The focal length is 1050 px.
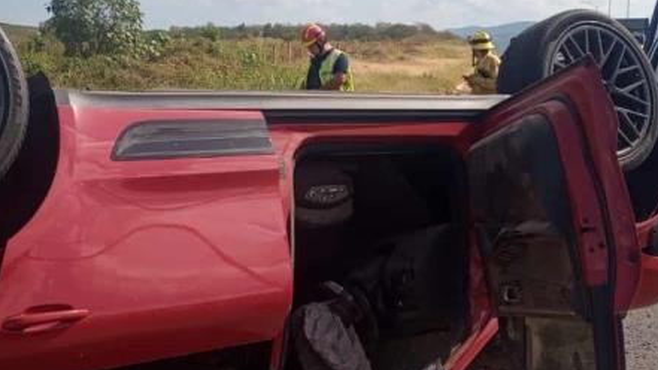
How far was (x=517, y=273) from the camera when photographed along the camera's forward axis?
353 centimetres

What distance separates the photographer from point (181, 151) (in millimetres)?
3018

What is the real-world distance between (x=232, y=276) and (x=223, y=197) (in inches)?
9.6

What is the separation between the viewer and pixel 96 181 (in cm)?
284

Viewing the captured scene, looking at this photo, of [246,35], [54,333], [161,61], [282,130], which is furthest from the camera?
[246,35]

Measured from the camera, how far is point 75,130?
9.61 feet

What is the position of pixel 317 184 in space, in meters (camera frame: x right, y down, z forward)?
(-0.05, 0.00, 4.31)

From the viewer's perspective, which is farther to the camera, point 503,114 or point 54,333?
point 503,114

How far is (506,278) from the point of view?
3.60 m

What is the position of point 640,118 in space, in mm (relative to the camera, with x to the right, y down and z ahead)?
(1182, -250, 4013)

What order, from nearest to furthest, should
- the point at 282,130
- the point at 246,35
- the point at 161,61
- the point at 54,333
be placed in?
the point at 54,333
the point at 282,130
the point at 161,61
the point at 246,35

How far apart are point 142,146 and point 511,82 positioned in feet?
6.27

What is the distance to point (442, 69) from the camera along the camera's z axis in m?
53.0

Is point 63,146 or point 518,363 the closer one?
point 63,146

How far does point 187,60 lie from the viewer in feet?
114

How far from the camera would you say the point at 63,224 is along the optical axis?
273 centimetres

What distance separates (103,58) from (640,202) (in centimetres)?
2982

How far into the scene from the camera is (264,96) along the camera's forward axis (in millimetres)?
3506

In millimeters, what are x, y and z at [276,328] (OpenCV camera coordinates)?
(-149, 412, 2996)

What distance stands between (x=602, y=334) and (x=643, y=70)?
1.43 metres

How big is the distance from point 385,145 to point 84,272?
1418 mm

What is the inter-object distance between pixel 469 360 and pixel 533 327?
614 millimetres

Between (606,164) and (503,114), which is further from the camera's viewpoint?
(503,114)
